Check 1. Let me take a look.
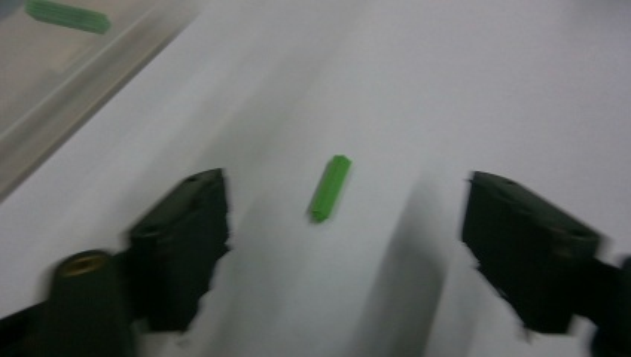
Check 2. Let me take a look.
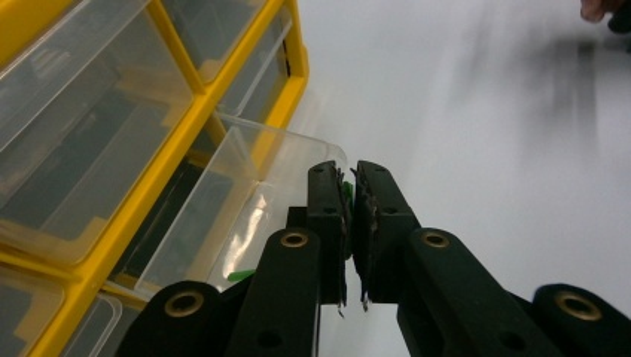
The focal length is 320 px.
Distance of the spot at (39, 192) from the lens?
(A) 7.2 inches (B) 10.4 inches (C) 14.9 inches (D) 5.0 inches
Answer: D
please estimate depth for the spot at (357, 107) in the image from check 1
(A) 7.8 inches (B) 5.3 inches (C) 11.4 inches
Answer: B
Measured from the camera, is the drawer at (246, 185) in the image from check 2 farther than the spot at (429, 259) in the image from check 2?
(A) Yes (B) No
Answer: A
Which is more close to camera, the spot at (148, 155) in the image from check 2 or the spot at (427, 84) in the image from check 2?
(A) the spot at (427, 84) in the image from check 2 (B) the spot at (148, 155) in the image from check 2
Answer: B
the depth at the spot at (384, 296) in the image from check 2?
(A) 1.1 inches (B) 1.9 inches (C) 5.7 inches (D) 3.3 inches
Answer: D
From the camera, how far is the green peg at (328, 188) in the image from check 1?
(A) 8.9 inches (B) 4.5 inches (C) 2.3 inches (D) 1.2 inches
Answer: B
